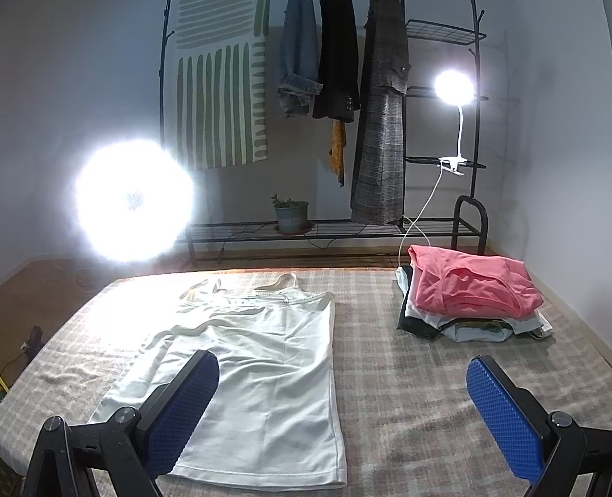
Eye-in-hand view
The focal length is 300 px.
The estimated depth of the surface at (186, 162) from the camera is 116.8 cm.
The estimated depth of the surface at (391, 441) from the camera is 27.3 cm.
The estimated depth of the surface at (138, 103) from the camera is 117.1 cm.
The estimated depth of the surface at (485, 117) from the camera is 128.4 cm.
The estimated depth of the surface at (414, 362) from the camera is 39.1 cm.
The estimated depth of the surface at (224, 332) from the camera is 48.3 cm.
